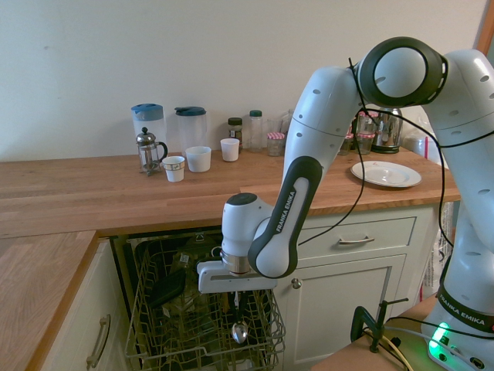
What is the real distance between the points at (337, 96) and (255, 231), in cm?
33.6
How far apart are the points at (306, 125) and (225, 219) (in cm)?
27.1
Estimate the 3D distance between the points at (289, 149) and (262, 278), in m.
0.347
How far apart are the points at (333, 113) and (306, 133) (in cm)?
6.0
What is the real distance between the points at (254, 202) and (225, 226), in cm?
8.5
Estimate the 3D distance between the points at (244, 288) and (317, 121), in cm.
44.8
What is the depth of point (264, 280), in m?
0.772
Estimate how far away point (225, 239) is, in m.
0.708
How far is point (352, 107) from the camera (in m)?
0.574
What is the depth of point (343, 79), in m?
0.550
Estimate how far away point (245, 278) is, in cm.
76.3
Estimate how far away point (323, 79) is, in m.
0.559
